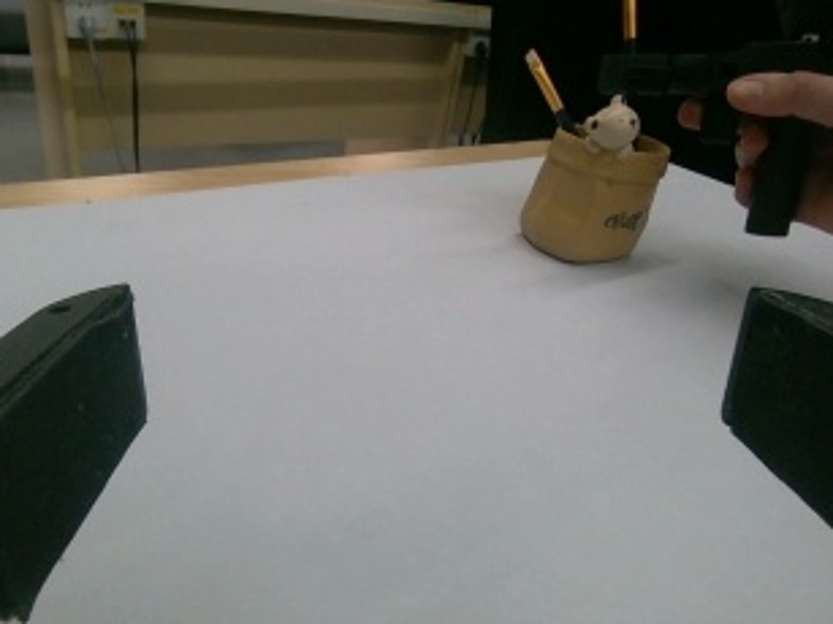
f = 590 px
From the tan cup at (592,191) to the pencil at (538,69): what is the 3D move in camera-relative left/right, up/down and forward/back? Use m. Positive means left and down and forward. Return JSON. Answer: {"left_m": 0.032, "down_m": -0.080, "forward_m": 0.008}
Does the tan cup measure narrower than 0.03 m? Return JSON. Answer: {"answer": false}
